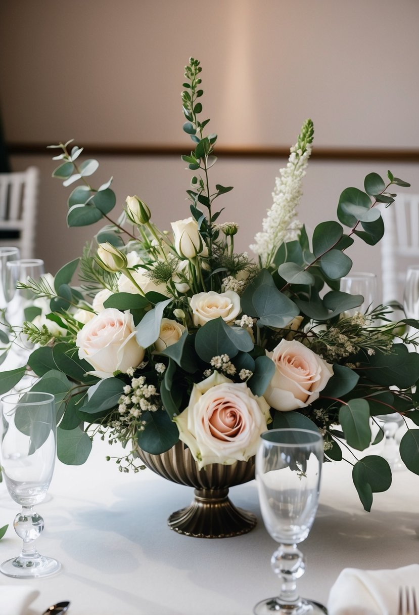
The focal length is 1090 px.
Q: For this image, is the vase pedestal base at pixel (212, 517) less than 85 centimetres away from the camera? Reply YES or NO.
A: NO.
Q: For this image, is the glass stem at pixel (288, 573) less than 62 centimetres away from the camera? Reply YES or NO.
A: NO.
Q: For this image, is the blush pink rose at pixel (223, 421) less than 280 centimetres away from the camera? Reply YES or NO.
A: YES.
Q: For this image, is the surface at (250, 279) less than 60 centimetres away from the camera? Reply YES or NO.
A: NO.
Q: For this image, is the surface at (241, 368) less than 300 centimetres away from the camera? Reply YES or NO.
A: YES.
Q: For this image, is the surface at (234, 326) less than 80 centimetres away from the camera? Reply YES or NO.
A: NO.
